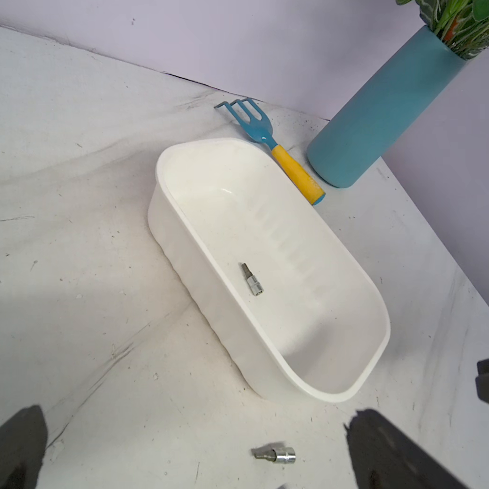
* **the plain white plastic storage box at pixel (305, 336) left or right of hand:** right
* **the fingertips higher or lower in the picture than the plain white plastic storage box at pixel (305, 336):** lower
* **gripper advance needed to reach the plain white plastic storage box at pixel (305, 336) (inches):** 7.6
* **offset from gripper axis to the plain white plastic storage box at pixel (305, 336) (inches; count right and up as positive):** (4.2, -5.4)
